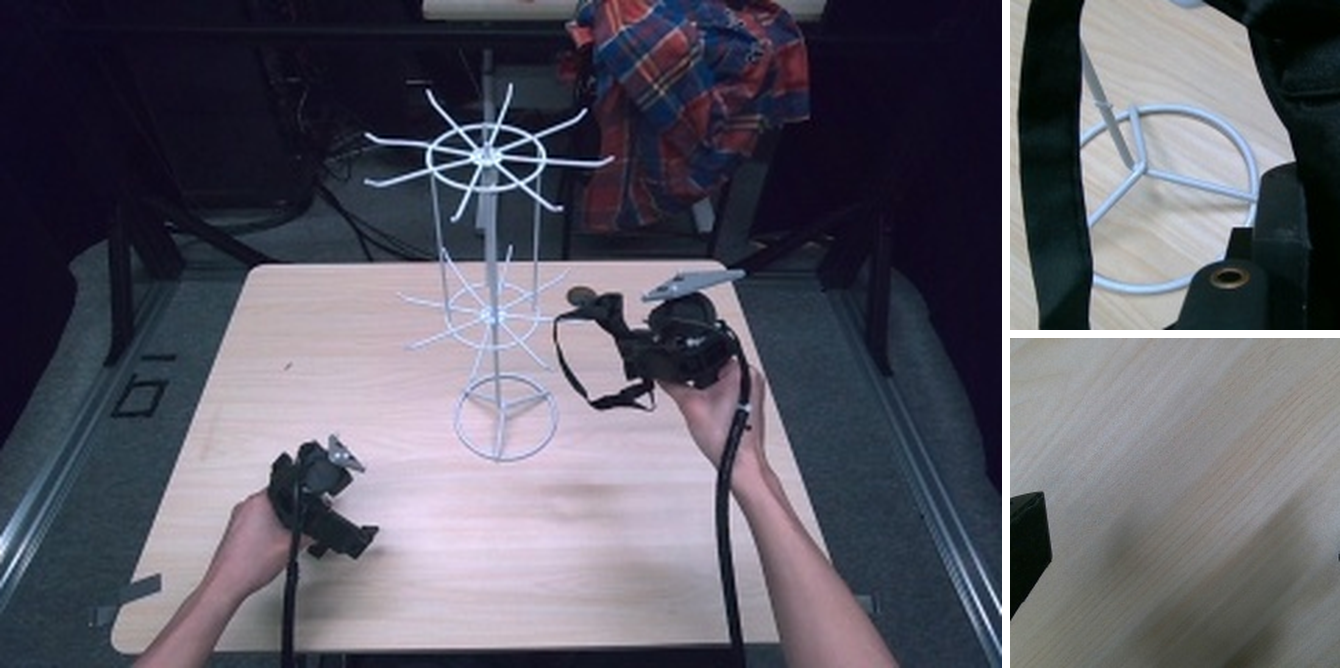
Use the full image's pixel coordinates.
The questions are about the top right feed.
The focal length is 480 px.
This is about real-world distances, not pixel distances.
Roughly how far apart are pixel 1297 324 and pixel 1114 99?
0.313 metres

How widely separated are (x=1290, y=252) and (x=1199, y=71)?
314 millimetres

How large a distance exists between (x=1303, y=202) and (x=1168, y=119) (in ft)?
0.902

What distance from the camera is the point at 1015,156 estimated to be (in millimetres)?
358

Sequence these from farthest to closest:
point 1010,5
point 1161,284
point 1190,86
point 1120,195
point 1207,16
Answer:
point 1010,5
point 1207,16
point 1190,86
point 1120,195
point 1161,284

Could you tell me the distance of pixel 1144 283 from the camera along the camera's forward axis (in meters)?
0.294

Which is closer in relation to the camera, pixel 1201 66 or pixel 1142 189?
pixel 1142 189

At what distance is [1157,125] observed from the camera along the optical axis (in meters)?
0.354

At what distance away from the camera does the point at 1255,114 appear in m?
0.344

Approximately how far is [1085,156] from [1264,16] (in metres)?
0.276

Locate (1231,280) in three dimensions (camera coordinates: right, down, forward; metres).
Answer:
(0.009, 0.018, 0.072)

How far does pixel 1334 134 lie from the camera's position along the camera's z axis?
8.5cm

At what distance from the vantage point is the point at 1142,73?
1.250 feet

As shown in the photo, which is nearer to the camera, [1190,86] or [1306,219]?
[1306,219]

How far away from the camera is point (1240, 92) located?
14.02 inches

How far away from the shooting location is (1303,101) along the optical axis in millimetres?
86

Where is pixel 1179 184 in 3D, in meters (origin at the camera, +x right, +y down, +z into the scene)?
(0.004, 0.013, 0.325)
